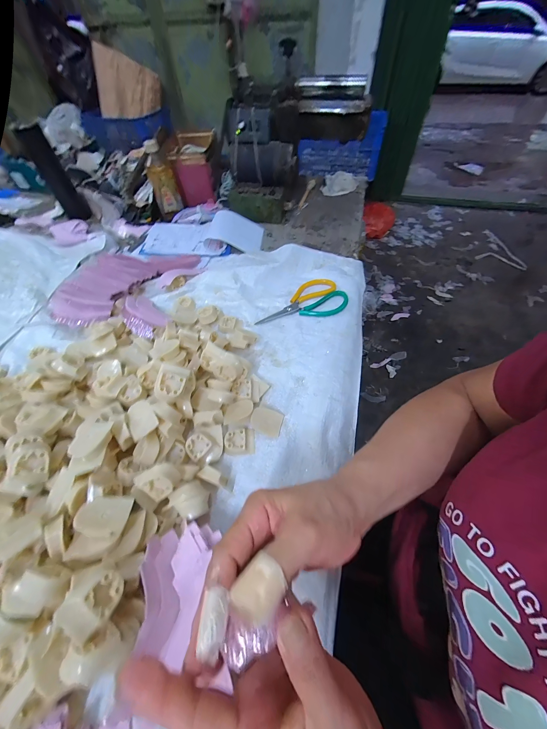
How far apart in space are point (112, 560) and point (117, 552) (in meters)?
0.01

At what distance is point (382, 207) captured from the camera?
72.90 inches

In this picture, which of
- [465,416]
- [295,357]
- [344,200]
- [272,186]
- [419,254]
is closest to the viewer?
[465,416]

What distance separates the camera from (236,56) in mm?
1587

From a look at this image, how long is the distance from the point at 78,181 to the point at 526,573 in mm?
1204

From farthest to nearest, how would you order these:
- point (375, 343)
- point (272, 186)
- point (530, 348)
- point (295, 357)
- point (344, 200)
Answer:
point (375, 343) → point (344, 200) → point (272, 186) → point (295, 357) → point (530, 348)

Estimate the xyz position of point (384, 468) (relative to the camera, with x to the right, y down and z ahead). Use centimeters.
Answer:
(9.6, 9.0, 22.9)

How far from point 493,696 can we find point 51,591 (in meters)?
0.32

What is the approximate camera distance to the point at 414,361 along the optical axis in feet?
4.20

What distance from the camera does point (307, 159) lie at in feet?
5.57

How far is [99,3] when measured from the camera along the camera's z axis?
1536 mm

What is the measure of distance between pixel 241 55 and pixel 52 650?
2537 millimetres

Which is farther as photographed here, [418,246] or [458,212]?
[458,212]

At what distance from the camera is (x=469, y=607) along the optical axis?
0.18 metres

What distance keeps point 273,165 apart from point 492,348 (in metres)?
1.25

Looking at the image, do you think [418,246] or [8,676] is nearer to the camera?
[8,676]

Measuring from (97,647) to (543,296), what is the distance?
227.3cm

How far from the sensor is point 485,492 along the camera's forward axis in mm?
186

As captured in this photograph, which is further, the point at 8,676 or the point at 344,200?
the point at 344,200

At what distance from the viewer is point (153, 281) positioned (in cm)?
57.8

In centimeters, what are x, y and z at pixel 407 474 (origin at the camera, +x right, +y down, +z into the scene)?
(12.1, 9.8, 23.8)

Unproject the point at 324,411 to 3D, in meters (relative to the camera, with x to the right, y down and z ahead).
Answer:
(0.078, 0.070, 0.400)

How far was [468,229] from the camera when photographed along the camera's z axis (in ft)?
6.30
